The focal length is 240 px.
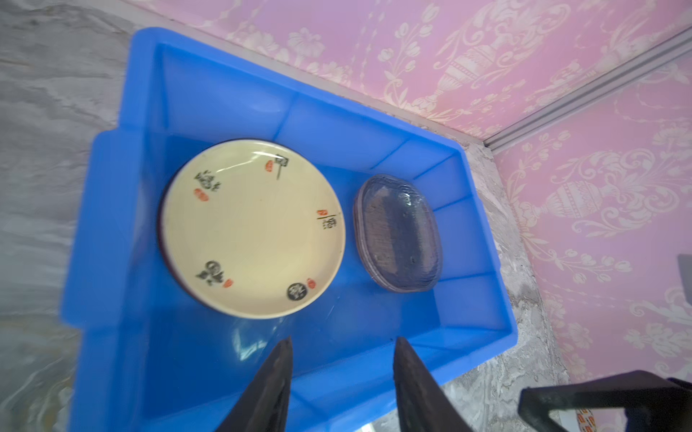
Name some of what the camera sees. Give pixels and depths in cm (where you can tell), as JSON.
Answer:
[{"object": "cream lettered plate", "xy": [254, 228], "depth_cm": 22.0}, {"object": "smoky glass plate", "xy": [398, 233]}, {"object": "plastic bin", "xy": [112, 231], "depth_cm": 11.3}]

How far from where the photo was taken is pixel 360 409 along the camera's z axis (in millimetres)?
152

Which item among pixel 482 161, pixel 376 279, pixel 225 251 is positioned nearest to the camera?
pixel 225 251

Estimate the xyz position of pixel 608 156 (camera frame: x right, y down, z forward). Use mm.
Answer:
(576, -113, 526)

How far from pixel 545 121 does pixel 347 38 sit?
55.9 centimetres

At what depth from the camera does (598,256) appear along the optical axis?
535mm

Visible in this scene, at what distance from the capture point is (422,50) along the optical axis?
38.4cm

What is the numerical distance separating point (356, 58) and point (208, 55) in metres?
0.27

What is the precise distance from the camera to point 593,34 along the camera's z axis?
0.41 m

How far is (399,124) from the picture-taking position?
0.899 feet

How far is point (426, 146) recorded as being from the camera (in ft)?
1.04

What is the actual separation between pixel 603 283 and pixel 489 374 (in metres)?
0.38

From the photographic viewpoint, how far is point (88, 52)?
0.21 m

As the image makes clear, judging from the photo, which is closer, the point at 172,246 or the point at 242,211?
the point at 172,246

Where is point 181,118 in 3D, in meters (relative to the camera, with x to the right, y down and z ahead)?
(-0.141, -0.076, 0.211)

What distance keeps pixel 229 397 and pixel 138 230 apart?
14.2 centimetres

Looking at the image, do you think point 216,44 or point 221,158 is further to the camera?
point 216,44

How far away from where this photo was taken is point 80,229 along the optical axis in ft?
0.35
